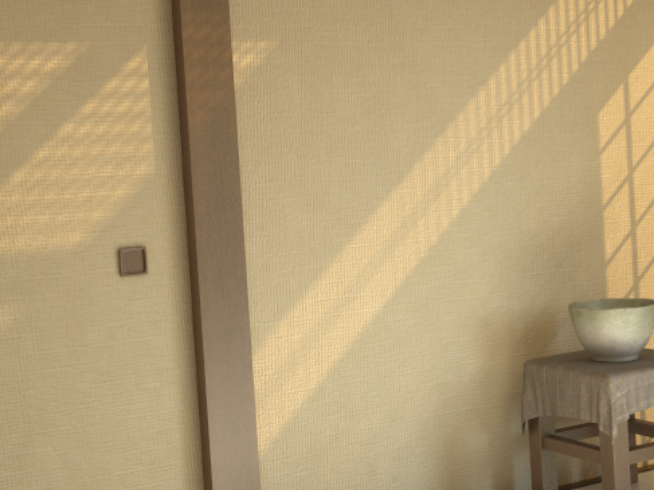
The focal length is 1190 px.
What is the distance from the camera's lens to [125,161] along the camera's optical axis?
166 inches

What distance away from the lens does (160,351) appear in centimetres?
429

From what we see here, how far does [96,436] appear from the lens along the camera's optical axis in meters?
4.19

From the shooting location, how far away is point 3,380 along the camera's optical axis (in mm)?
4032

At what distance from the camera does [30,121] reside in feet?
13.3

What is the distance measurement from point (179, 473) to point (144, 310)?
0.61m

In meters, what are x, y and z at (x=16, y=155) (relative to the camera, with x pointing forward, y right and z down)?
(4.03, -1.04, -0.30)

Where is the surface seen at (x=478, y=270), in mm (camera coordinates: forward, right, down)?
(4943, 632, 106)

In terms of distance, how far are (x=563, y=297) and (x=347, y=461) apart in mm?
1235

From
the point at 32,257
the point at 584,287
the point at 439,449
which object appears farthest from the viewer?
the point at 584,287

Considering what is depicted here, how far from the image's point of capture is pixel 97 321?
4182 mm

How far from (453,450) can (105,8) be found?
2.24 metres

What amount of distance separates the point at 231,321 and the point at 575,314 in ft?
4.53

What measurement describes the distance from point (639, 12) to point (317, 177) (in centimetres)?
182

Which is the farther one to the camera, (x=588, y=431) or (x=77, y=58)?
(x=588, y=431)

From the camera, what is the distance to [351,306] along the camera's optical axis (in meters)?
4.66

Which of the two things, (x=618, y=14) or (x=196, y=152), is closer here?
(x=196, y=152)

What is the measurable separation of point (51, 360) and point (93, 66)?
1.02 metres

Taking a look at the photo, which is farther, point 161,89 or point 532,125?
point 532,125

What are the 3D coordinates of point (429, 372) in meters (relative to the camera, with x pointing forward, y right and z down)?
(4.84, 0.42, 0.52)

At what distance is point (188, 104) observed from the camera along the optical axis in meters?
4.24

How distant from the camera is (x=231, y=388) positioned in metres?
4.34

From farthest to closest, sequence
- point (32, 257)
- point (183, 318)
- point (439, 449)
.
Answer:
point (439, 449) > point (183, 318) > point (32, 257)
